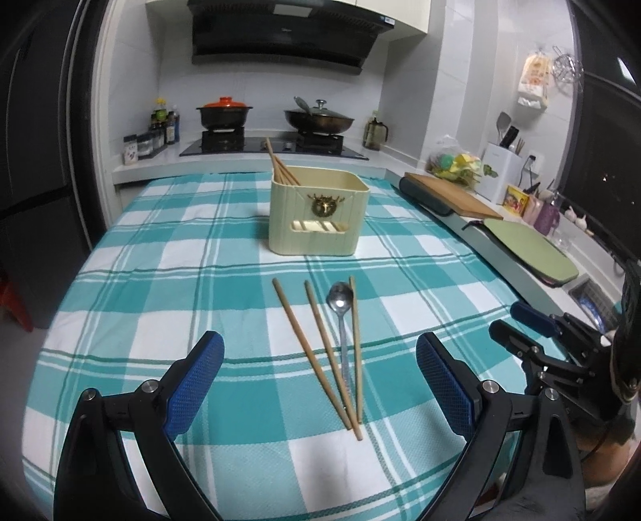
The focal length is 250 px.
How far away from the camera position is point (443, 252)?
0.51 m

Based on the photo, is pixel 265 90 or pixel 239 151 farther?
pixel 265 90

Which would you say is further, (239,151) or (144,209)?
(239,151)

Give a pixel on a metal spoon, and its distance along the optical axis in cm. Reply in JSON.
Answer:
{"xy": [341, 317], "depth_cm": 32.1}

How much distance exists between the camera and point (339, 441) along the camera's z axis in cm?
18.6

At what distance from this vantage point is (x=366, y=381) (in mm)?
246

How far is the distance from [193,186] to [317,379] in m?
0.65

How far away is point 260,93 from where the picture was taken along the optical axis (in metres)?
1.05

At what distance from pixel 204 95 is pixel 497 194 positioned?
1465 mm

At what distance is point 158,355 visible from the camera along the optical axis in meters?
0.23

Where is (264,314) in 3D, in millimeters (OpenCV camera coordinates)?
(-69, 62, 307)

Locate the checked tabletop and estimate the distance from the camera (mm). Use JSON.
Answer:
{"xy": [160, 257], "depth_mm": 364}

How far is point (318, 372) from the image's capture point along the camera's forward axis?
0.25 meters

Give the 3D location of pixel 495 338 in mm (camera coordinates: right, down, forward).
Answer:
(143, 59, 157)

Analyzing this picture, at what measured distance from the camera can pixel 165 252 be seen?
1.233 feet

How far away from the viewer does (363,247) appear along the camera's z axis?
47.1cm

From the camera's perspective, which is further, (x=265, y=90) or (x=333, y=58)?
(x=265, y=90)

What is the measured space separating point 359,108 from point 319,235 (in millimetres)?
1210

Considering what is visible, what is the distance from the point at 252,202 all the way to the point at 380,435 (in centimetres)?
54.5

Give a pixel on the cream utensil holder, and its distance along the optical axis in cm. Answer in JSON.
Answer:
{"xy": [317, 225], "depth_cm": 39.7}
